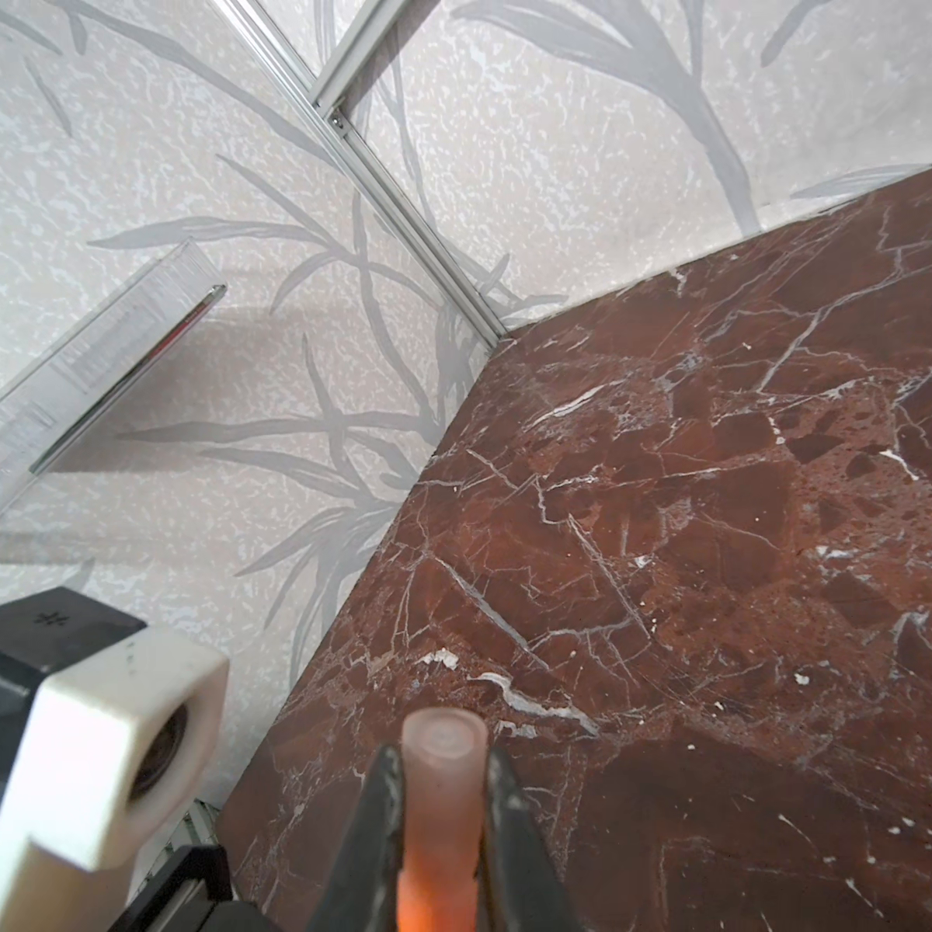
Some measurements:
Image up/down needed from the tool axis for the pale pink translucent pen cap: up
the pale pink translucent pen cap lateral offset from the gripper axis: right 3 mm
